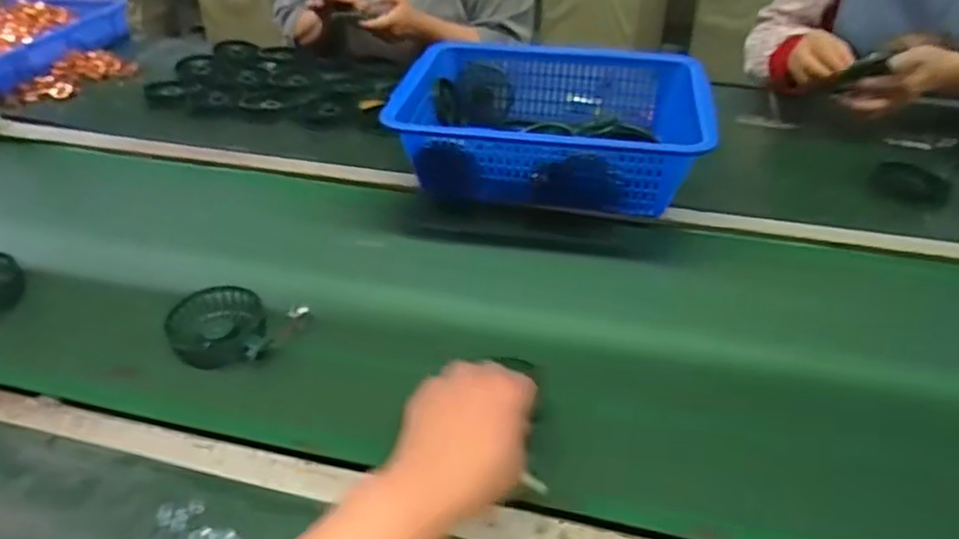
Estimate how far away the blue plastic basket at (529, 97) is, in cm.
87.1
